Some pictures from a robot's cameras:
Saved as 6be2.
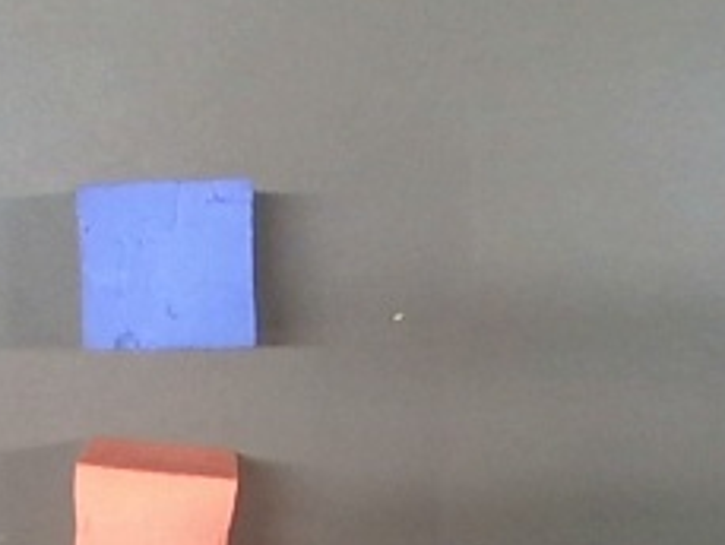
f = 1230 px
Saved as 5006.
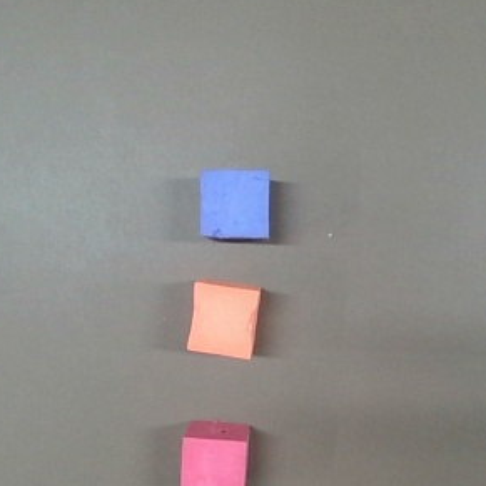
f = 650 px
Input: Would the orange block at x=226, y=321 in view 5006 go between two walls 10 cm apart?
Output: Yep
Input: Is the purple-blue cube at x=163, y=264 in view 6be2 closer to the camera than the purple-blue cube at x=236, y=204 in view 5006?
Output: Yep
